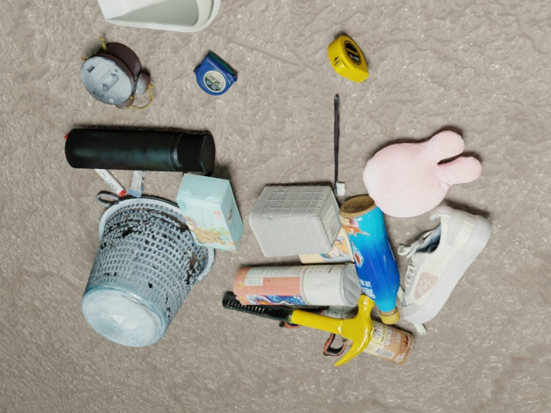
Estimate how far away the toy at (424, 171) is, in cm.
99.9
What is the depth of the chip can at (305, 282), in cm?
121.6
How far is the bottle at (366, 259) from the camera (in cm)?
111.0
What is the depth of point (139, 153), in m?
1.116
